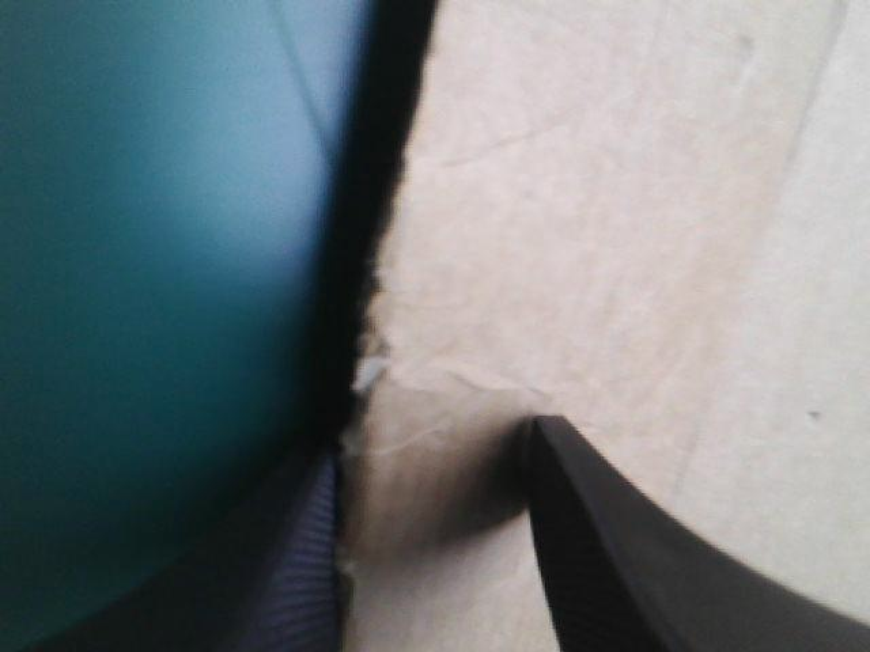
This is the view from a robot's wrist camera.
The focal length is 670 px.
If the end effector should aim straight at the teal-green cover near [150, 273], what in-plane move is needed? Answer in a sentence.
It needs 1.5 in to the left and 1.7 in up.
